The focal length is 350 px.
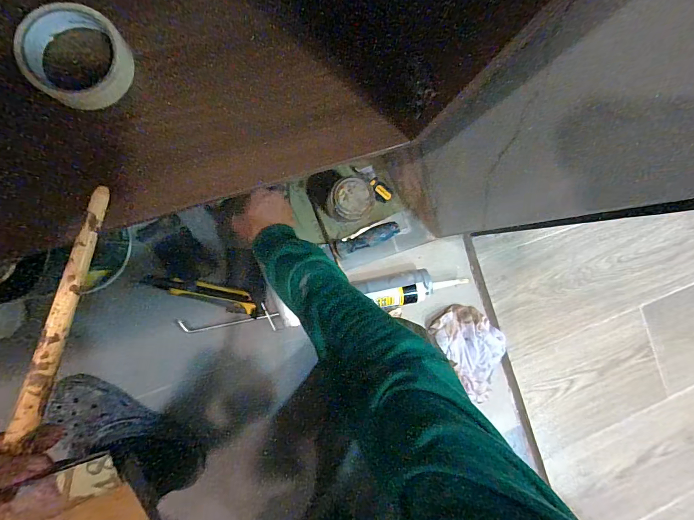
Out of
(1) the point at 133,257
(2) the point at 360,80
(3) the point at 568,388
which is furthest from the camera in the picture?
(3) the point at 568,388

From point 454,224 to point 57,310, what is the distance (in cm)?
60.4

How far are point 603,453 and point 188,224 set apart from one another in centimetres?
95.0

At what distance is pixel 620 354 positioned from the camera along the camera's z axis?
73.4 cm

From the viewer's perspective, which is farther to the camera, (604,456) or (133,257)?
(604,456)

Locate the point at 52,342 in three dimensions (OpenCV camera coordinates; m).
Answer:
(-0.130, 0.036, 0.155)

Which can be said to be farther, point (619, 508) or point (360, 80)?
point (619, 508)

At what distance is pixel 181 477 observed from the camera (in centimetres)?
57.2

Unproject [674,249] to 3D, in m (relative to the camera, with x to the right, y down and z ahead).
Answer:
(0.700, -0.024, 0.741)

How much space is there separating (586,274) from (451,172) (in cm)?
37.2

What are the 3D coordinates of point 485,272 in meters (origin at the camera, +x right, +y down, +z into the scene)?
(0.268, 0.023, 0.673)

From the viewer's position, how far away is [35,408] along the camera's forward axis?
15.6 centimetres

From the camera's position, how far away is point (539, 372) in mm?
711

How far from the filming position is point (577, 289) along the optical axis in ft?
2.360

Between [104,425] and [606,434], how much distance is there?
95.4cm

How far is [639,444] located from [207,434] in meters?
0.894

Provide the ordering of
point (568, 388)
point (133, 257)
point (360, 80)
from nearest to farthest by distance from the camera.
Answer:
point (360, 80), point (133, 257), point (568, 388)

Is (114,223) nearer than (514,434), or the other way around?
(114,223)

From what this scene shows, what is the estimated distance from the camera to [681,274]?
75.2 centimetres

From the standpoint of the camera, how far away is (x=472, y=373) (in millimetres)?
665

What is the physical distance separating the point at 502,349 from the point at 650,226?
1.384 ft

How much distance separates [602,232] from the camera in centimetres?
72.4

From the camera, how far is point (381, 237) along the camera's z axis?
63.5 cm
